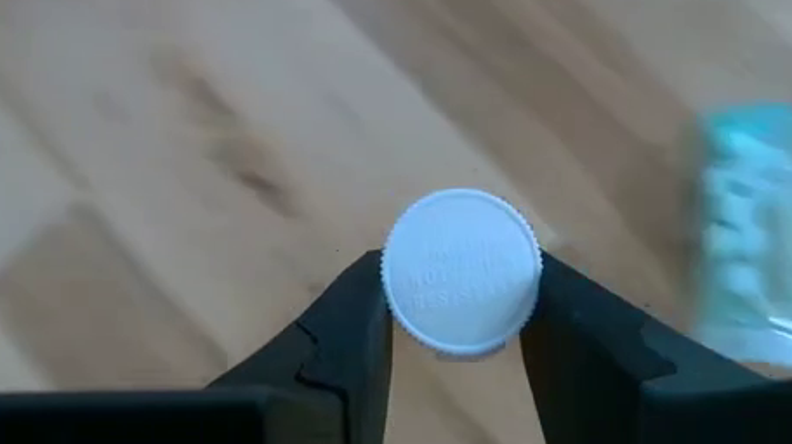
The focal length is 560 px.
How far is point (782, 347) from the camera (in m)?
0.141
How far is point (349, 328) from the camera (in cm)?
7.3
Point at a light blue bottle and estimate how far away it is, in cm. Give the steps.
Location: (752, 238)
Edges: (739, 108), (764, 361)
Size in pixels = √((764 − 739)² + (361 − 108)²) = 254 px
Actual size ≈ 6.7 cm
Distance = focal length × actual size / size in pixels = 560 × 6.7 / 254 = 14.8 cm
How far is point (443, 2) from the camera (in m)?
0.165
